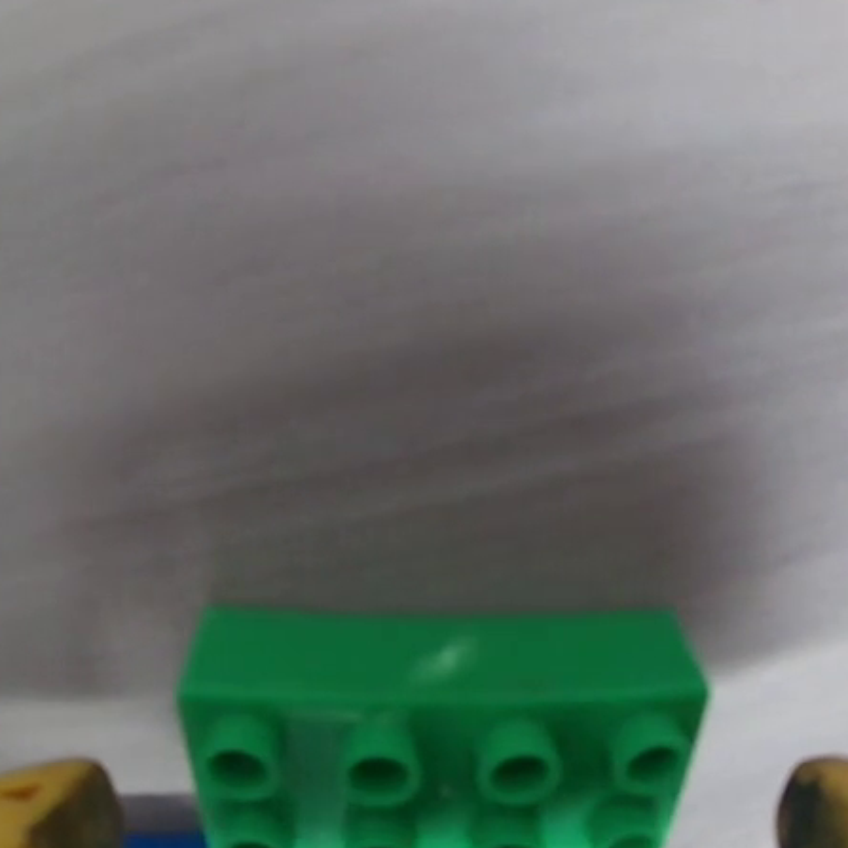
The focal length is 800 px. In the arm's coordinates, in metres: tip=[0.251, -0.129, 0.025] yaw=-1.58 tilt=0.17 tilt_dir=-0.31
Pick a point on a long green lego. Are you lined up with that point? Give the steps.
Long green lego: at (384, 750)
Where the gripper would land: (447, 824)
Error right in the image ≈ -0.007 m
Error up in the image ≈ 0.015 m
Image right, in the arm's axes = (cos(yaw), sin(yaw)) = (cos(-1.58), sin(-1.58)) = (-0.009, -1.000)
Image up, in the arm's axes = (-sin(yaw), cos(yaw)) = (1.000, -0.009)
Move = error right × image right + error up × image up = -0.007 × (-0.009, -1.000) + 0.015 × (1.000, -0.009) = (0.015, 0.007) m
New position = tip + move = (0.251, -0.129) + (0.015, 0.007) = (0.266, -0.122) m
Distance to move = √(0.015² + 0.007²) = 0.017 m
Lined up (within 0.02 m)? 0.017 < 0.02, so yes
